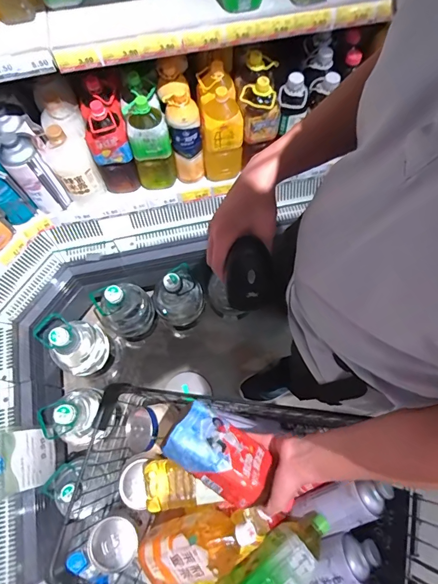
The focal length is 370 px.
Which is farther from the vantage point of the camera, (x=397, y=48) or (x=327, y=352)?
(x=327, y=352)

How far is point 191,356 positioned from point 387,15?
1.194 meters

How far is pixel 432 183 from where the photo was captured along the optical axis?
0.229 m

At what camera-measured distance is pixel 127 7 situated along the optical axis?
34.77 inches

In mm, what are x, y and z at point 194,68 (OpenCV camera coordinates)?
(-72, -656, 1082)

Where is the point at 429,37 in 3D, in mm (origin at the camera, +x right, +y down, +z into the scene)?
(130, -157, 227)

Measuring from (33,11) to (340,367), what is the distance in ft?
3.308

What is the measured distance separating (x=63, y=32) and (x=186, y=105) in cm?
33.2

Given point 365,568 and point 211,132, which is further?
point 211,132

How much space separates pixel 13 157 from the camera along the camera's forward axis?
0.961m

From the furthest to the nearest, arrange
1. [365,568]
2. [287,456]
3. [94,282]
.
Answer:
1. [94,282]
2. [365,568]
3. [287,456]

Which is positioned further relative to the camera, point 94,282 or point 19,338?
point 94,282

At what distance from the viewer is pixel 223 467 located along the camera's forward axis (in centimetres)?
55.2

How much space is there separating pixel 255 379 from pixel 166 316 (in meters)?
0.397

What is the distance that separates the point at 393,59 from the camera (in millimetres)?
260

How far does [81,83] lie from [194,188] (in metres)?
0.463

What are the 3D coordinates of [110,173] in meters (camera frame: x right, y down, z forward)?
(-0.321, -0.350, 1.092)

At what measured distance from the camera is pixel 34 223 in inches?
46.02

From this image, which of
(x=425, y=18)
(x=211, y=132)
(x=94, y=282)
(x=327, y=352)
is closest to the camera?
(x=425, y=18)

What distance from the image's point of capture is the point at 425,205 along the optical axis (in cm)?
23.8

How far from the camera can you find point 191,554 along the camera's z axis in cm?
61.7

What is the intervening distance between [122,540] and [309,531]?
0.345 metres

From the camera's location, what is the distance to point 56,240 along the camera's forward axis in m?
1.219
